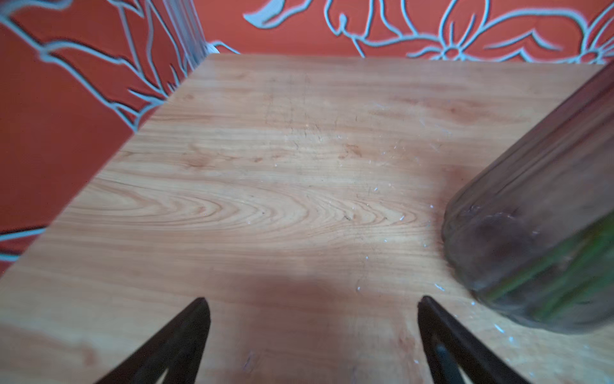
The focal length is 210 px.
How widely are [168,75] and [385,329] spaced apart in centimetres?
50.6

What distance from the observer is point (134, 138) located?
280mm

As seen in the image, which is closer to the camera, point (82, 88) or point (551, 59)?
point (82, 88)

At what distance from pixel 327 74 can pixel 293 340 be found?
358 millimetres

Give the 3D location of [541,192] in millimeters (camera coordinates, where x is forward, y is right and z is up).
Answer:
(106, 114, -4)

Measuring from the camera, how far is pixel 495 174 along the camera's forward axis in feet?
0.440

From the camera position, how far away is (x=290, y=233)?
194 millimetres

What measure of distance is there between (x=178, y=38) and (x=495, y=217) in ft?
1.834

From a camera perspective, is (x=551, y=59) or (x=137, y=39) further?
(x=551, y=59)

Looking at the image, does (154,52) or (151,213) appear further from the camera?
(154,52)

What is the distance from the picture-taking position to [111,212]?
0.213 m

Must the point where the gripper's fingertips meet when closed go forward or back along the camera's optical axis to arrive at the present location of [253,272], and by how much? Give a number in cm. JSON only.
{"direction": "forward", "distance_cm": 8.0}

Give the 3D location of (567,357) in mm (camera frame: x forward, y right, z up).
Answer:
(136, 161, -103)

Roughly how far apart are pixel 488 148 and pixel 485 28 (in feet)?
0.882

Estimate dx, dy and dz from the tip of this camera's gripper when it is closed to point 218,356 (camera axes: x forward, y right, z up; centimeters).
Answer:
(4.8, -6.1, -5.6)

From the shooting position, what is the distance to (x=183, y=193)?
22.6cm

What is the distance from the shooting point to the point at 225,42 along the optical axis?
44.9 cm

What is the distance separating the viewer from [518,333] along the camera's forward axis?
0.473ft

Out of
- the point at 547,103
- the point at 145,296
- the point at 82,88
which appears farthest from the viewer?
the point at 547,103

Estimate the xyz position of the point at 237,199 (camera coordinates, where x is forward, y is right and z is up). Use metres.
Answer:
(0.218, -0.076, -0.014)

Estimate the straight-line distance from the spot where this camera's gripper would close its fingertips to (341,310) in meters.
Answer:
0.074

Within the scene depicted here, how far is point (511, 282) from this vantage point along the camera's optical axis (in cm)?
12.6

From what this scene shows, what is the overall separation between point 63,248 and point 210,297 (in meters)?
0.150

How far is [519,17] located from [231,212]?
538 mm

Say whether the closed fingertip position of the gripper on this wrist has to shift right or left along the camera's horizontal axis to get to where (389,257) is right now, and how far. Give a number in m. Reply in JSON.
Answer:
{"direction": "right", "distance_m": 0.065}

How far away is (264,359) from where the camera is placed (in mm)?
140

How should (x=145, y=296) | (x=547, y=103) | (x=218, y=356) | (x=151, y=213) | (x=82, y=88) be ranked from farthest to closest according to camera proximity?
(x=547, y=103)
(x=82, y=88)
(x=151, y=213)
(x=145, y=296)
(x=218, y=356)
